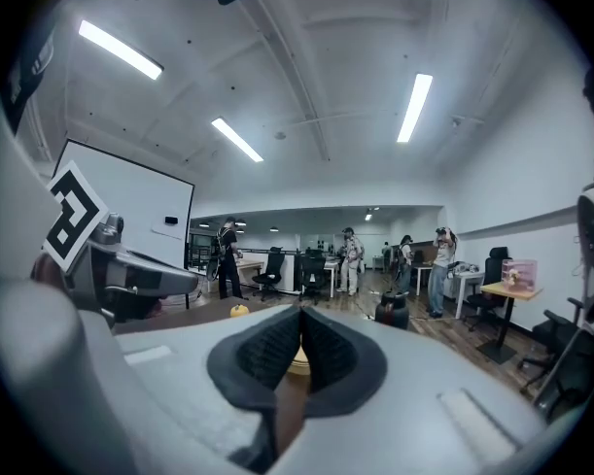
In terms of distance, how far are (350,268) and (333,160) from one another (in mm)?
2716

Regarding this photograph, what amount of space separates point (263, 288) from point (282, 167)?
326.4 cm

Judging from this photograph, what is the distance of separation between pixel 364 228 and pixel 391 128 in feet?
12.511

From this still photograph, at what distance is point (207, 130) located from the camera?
2.587m

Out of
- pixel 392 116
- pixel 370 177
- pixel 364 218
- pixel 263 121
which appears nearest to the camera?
pixel 392 116

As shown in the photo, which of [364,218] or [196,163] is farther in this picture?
[364,218]

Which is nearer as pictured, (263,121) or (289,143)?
(263,121)

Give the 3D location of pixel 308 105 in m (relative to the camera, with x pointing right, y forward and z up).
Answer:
(0.163, 1.879, 2.117)

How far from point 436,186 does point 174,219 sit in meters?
4.439

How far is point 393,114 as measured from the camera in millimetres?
1697

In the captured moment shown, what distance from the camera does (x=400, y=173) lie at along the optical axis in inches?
107.29

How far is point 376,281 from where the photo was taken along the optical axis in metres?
4.624

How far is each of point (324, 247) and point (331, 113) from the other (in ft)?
13.164

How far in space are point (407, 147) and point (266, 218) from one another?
5053 mm

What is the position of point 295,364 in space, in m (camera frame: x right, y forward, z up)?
(-0.010, 0.364, -0.386)

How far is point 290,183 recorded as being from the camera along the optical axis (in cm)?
366.4

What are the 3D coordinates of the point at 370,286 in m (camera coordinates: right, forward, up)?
(2.241, 4.059, -1.490)

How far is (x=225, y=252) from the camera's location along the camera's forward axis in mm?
2512

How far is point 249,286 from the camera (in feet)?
12.624

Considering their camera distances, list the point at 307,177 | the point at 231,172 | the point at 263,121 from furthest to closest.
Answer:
the point at 231,172 > the point at 307,177 > the point at 263,121

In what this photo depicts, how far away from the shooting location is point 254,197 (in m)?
4.040

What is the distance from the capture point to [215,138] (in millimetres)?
2871

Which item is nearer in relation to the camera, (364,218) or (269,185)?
(269,185)
